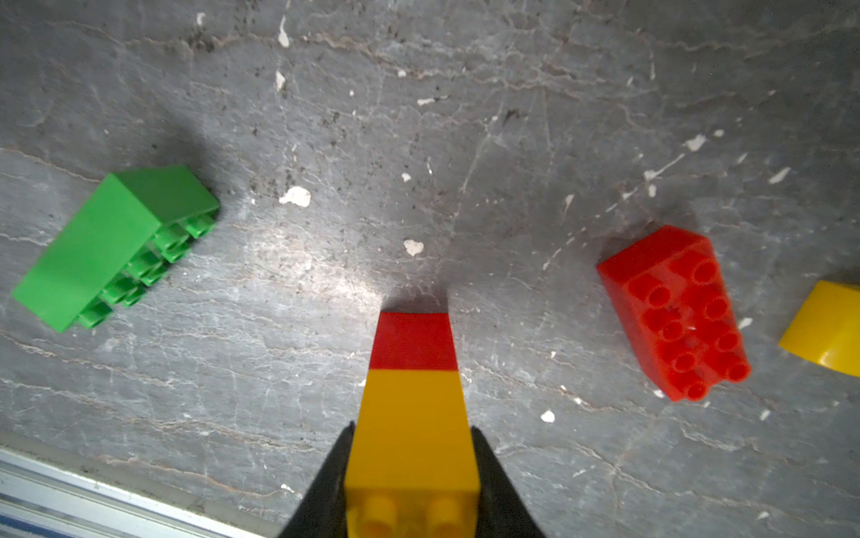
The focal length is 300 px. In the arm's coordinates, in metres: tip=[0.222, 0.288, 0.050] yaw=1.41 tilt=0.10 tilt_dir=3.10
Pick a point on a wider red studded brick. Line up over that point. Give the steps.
Wider red studded brick: at (661, 277)
Spot straight below the gripper: (418, 348)
Error right in the image ≈ 0.088 m
Error up in the image ≈ 0.041 m
Image right, in the arm's axes = (cos(yaw), sin(yaw)) = (cos(1.41), sin(1.41)) = (0.160, 0.987)
Image up, in the arm's axes = (-sin(yaw), cos(yaw)) = (-0.987, 0.160)
Move = error right × image right + error up × image up = 0.088 × (0.160, 0.987) + 0.041 × (-0.987, 0.160) = (-0.026, 0.093) m
New position = tip + move = (0.222, 0.288) + (-0.026, 0.093) = (0.196, 0.381) m
Distance to move = √((-0.026)² + 0.093²) = 0.097 m
Lined up before moving (within 0.02 m)? 0.097 ≥ 0.02, so no
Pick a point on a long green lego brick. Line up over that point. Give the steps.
Long green lego brick: at (112, 253)
Spot straight below the gripper: (418, 348)
Error right in the image ≈ -0.094 m
Error up in the image ≈ 0.053 m
Image right, in the arm's axes = (cos(yaw), sin(yaw)) = (cos(1.41), sin(1.41)) = (0.160, 0.987)
Image up, in the arm's axes = (-sin(yaw), cos(yaw)) = (-0.987, 0.160)
Move = error right × image right + error up × image up = -0.094 × (0.160, 0.987) + 0.053 × (-0.987, 0.160) = (-0.067, -0.084) m
New position = tip + move = (0.222, 0.288) + (-0.067, -0.084) = (0.155, 0.204) m
Distance to move = √((-0.067)² + (-0.084)²) = 0.107 m
Lined up before moving (within 0.02 m)? 0.107 ≥ 0.02, so no
